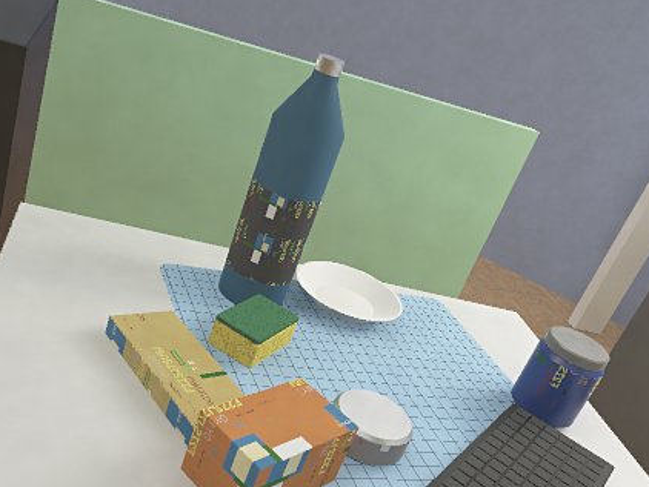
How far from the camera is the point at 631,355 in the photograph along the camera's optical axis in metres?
2.517

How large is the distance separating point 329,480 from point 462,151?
75.0 cm

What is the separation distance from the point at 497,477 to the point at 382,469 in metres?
0.121

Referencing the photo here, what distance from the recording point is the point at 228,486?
57.9 cm

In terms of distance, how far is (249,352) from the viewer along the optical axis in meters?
0.786

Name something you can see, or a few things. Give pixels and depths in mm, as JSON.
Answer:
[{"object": "box", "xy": [266, 449], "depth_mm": 578}, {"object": "sponge", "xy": [252, 331], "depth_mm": 792}]

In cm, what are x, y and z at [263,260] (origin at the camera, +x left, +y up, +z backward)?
(7.3, -2.0, -88.4)

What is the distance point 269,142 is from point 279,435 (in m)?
0.372

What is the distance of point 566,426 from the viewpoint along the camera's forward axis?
2.979ft

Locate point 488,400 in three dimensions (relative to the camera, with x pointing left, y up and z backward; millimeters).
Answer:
(-201, -193, -915)

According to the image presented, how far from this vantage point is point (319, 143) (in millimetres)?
832

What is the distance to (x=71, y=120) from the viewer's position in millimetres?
1120

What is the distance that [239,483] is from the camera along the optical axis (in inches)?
22.45

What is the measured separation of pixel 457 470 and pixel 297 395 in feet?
0.628

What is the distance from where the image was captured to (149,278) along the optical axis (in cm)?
89.5
